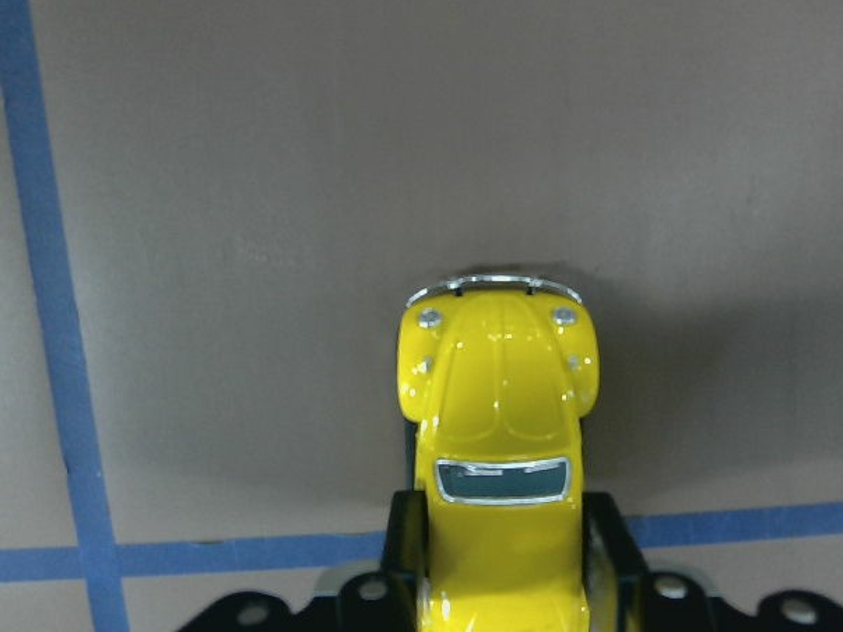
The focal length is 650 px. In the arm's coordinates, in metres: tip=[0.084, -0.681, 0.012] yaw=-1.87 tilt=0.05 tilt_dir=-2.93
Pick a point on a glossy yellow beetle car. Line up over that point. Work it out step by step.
Glossy yellow beetle car: at (498, 362)
Where the gripper would land: (496, 504)
Error right in the picture ≈ -0.002 m
Error up in the picture ≈ 0.046 m
Picture right, in the arm's axes = (cos(yaw), sin(yaw)) = (cos(-1.87), sin(-1.87)) = (-0.295, -0.956)
Picture up, in the arm's axes = (-sin(yaw), cos(yaw)) = (0.956, -0.295)
Move = error right × picture right + error up × picture up = -0.002 × (-0.295, -0.956) + 0.046 × (0.956, -0.295) = (0.045, -0.012) m
New position = tip + move = (0.084, -0.681) + (0.045, -0.012) = (0.129, -0.693) m
Distance to move = √(0.045² + (-0.012)²) = 0.047 m
Lined up before the move (within 0.02 m)? 0.047 ≥ 0.02, so no
